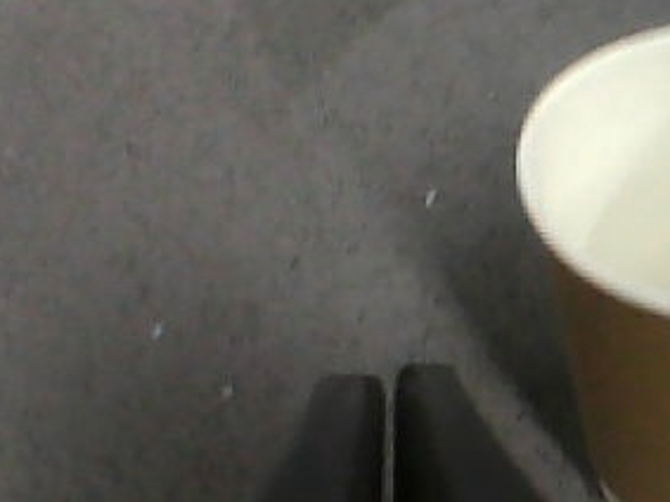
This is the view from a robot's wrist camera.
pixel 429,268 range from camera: 390 mm.
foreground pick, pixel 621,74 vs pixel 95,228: Pixel 621,74.
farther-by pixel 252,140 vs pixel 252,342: 63 mm.
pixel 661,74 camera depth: 273 mm.
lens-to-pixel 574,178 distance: 268 mm.
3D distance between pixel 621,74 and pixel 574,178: 28 mm.
